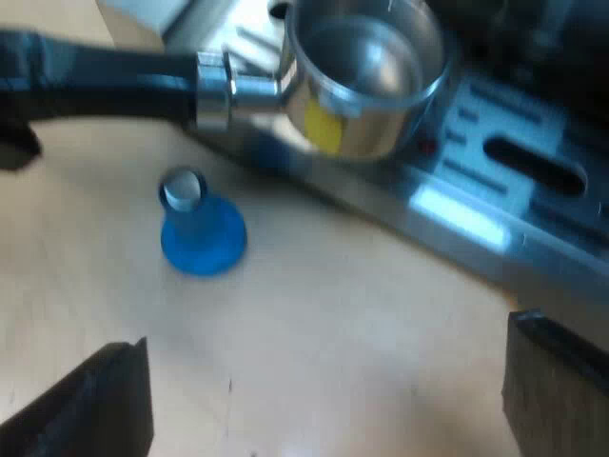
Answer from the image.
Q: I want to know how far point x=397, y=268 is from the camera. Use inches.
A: ~13.8 inches
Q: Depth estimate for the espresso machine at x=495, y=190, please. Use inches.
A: ~12.0 inches
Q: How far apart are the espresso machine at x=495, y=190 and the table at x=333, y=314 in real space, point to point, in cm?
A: ~11.4 centimetres
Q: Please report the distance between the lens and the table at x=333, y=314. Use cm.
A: ~34.1 centimetres
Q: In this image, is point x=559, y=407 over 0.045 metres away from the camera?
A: yes
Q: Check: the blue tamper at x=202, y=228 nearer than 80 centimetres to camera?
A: yes
